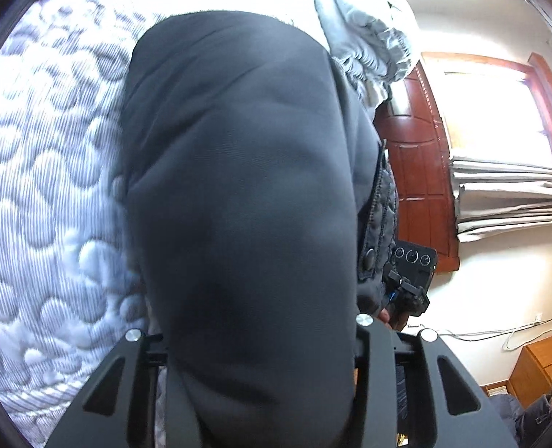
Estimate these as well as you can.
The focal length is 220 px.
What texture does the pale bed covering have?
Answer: Puffy, quilted texture
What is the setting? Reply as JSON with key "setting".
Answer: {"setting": "bedroom"}
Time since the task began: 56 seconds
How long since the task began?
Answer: 56 seconds
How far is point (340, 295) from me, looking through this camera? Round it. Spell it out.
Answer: Seven centimetres
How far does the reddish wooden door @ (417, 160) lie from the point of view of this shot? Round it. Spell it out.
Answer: One hundred eleven centimetres
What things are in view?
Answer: Dark garment, pale bedding, black grippers, reddish wood panel, window, curtain
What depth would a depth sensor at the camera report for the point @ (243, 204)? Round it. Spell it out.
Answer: Six centimetres
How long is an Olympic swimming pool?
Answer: 50 metres
